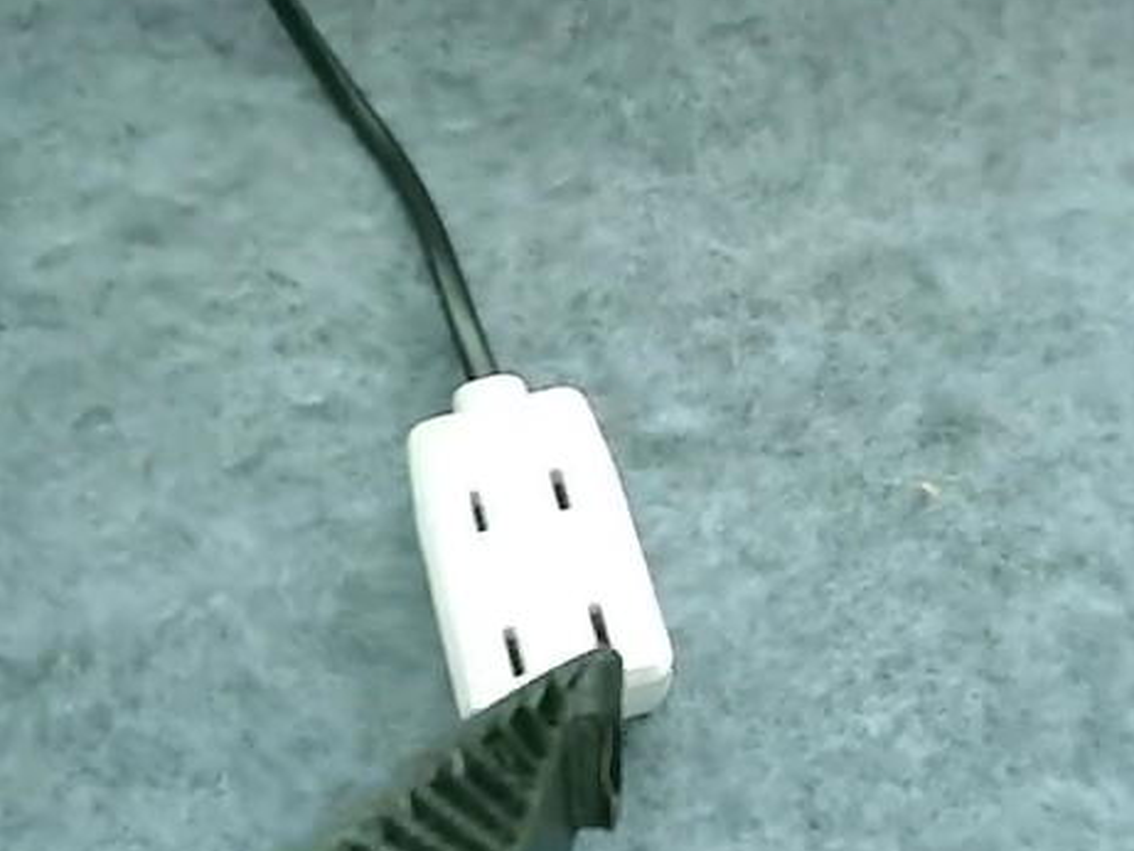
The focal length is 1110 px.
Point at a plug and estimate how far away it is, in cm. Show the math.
Location: (537, 576)
Opposite edges: (429, 576), (635, 529)
Span in the image = √((635 − 429)² + (576 − 529)²) = 211 px
Real span ≈ 3.0 cm
Depth = focal length × real span ÷ span in the image = 1110 × 3.0 ÷ 211 = 15.8 cm
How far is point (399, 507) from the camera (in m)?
0.181
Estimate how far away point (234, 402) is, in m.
0.189
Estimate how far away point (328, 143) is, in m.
0.214
